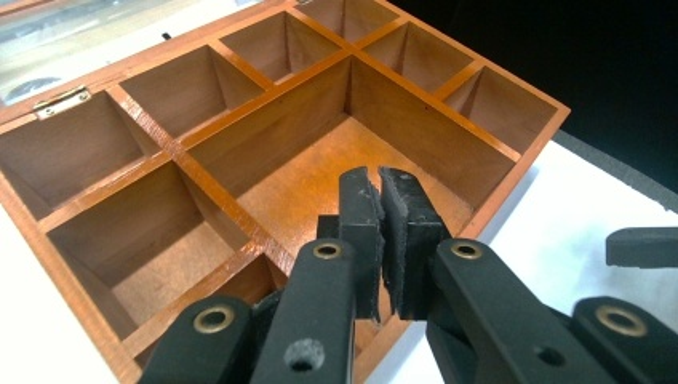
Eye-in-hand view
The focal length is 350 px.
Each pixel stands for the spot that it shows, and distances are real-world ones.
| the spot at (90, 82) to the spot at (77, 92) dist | 10 millimetres |
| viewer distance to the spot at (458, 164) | 212 millimetres |
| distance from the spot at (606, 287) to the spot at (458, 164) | 115 millimetres |
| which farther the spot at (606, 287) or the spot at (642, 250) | The spot at (606, 287) |
